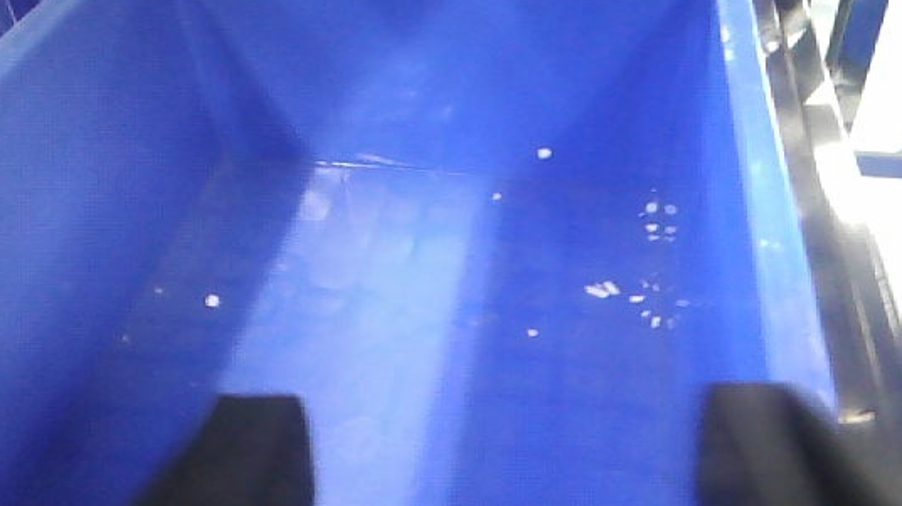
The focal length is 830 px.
For the fingertips to be even with the bin at (453, 177), the arm must advance 43.6cm.
The off-center distance of the bin at (453, 177) from the gripper centerline is 1.8cm left.
